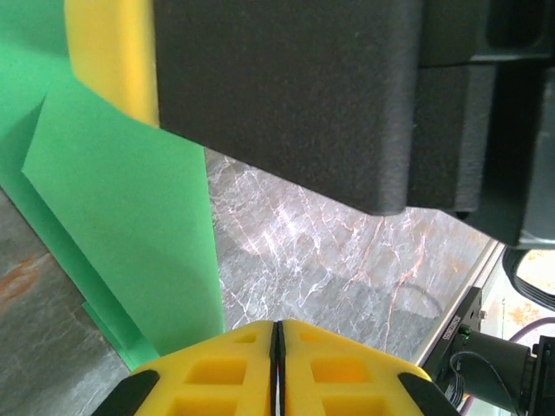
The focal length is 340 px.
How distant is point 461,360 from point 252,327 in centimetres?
32.8

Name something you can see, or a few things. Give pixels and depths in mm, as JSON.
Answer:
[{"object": "paper", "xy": [114, 225], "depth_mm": 82}]

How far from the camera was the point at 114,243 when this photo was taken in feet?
0.270

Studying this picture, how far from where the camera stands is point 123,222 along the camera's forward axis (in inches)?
3.28

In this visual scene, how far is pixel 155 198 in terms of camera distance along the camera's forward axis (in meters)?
0.088

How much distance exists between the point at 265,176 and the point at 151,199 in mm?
55

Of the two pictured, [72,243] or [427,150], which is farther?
[72,243]

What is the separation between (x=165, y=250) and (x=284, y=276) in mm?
69

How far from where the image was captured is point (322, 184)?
1.72 inches

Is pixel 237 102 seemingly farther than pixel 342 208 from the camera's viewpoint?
No

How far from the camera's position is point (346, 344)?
0.244 feet

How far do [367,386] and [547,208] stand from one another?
1.56 inches

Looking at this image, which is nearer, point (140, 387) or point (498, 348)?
point (140, 387)

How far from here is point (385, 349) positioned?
238 millimetres

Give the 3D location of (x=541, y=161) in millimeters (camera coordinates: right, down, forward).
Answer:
(32, -6, 40)

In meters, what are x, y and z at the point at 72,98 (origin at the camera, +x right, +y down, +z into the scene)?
(-0.048, -0.026, 0.081)

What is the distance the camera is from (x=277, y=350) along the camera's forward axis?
8.2 centimetres

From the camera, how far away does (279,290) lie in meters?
0.146
